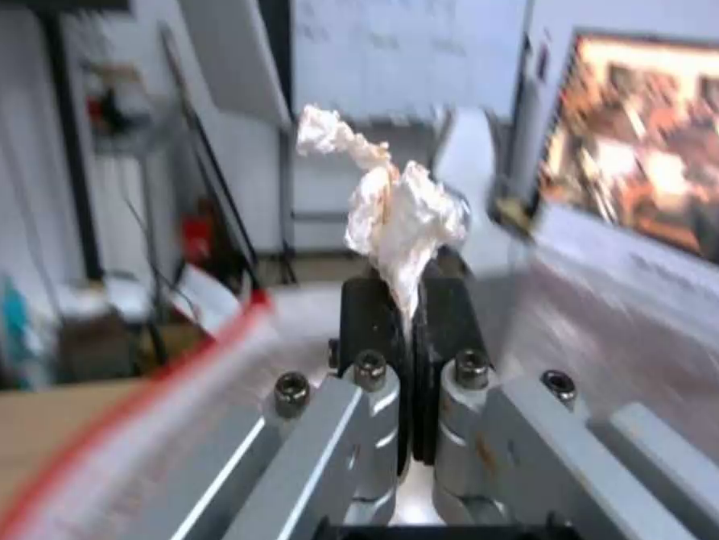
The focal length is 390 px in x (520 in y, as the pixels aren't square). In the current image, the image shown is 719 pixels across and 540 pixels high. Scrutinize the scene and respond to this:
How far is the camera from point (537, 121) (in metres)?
2.976

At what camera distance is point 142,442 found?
177 mm

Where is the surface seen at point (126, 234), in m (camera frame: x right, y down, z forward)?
(-0.952, -0.108, 1.590)

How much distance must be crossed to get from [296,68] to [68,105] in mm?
1568

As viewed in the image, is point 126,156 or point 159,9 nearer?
point 126,156

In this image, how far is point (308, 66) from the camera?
2479 millimetres

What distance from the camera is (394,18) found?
2.527 m

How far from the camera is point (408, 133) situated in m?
2.926

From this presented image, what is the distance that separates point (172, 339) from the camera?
1.599m

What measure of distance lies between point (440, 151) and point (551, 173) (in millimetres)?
1166

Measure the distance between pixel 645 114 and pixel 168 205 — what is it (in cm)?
202.1

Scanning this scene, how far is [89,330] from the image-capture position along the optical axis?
0.926m

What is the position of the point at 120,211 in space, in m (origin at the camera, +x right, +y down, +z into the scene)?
(-0.955, -0.175, 1.555)

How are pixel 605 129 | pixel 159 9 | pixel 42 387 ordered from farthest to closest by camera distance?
pixel 159 9, pixel 605 129, pixel 42 387

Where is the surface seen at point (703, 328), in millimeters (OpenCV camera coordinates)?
(210, 27, 235)

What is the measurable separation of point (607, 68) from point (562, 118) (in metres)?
0.143

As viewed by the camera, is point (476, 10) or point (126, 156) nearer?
point (126, 156)

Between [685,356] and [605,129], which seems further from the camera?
[605,129]

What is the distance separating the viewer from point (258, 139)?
269.6 cm

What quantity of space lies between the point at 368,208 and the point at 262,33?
141.5 cm

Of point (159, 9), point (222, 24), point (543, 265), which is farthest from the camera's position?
point (159, 9)

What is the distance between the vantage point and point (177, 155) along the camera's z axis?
233.2 centimetres

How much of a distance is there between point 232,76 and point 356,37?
118.1cm
